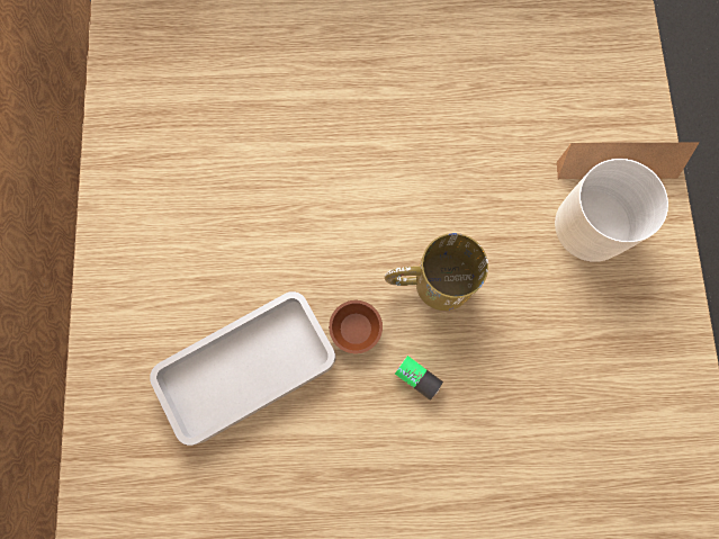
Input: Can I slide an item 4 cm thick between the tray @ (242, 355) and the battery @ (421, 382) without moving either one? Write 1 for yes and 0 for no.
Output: 1
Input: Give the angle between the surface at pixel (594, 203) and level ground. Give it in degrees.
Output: 0
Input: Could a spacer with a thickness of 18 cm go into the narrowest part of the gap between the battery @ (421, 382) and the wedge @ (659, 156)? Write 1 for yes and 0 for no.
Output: 1
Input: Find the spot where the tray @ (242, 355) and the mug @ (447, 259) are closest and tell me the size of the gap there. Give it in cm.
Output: 9
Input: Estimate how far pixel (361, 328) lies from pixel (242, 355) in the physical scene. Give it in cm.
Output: 14
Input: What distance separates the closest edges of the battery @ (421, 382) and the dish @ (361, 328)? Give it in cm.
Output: 4
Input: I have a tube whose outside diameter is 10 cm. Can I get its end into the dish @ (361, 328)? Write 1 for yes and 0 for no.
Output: 0
